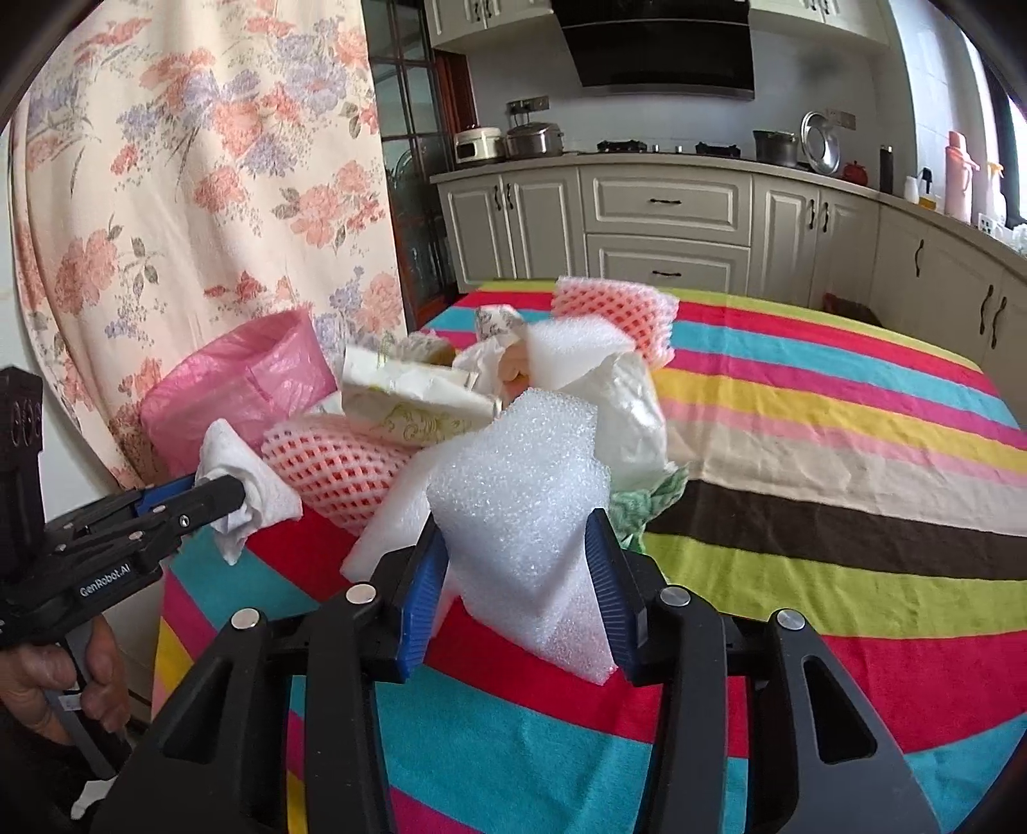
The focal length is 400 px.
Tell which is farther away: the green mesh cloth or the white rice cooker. the white rice cooker
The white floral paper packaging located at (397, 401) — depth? around 20.4 centimetres
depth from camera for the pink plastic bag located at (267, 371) around 30.8 centimetres
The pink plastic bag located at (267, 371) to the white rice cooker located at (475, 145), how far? around 194.0 centimetres
